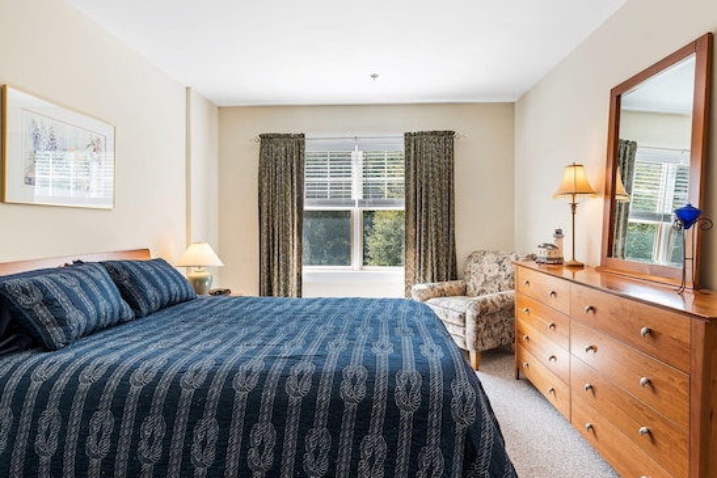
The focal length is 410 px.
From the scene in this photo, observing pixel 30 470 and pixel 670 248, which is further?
pixel 670 248

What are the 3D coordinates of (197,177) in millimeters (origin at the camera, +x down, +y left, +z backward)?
(-646, 1694, -4245)

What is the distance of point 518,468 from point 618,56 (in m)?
2.59

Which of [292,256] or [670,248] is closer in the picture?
[670,248]

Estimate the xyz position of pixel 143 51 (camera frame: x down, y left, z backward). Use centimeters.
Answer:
(-151, 173, -326)

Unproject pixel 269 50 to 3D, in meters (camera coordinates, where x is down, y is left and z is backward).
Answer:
(-1.49, 0.71, -3.21)

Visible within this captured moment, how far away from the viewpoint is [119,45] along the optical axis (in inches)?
120

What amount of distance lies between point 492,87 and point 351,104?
1.49 meters

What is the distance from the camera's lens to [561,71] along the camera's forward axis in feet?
11.4

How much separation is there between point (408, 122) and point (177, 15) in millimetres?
2589

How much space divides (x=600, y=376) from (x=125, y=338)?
7.52ft

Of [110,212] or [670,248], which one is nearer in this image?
[670,248]

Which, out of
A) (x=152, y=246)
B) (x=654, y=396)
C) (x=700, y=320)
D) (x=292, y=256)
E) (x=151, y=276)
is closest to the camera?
(x=700, y=320)

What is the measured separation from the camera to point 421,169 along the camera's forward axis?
4.49 metres

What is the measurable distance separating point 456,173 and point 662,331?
3.21 m

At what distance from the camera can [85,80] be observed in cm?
270

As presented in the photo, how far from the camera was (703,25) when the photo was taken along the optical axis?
6.47 ft

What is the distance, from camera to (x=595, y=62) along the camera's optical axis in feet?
9.63

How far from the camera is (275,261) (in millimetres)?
4558

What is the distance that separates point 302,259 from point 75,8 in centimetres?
289

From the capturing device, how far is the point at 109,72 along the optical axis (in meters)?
2.93

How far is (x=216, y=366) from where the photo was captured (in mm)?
1502

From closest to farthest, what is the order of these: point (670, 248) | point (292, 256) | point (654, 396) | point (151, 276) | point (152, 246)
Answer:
point (654, 396), point (670, 248), point (151, 276), point (152, 246), point (292, 256)
